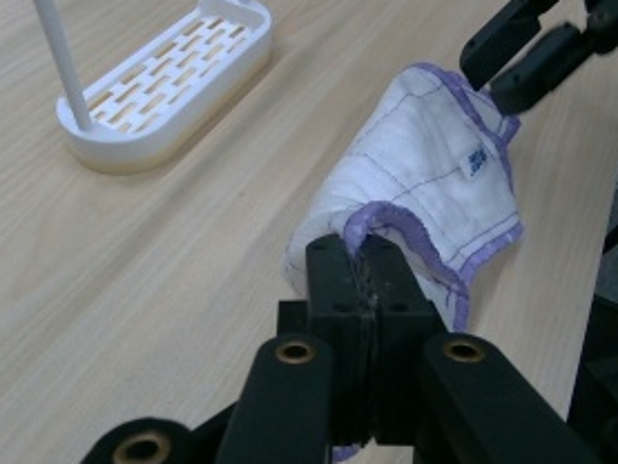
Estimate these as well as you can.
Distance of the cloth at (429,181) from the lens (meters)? 0.201 m
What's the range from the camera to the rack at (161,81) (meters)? 0.297 m
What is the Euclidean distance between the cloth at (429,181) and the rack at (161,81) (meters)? 0.185 m
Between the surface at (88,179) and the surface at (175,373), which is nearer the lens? The surface at (175,373)
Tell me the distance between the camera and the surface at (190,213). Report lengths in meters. 0.254 m
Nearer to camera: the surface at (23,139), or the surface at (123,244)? The surface at (123,244)
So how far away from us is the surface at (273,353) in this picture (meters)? 0.072 m
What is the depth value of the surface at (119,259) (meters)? 0.232 m
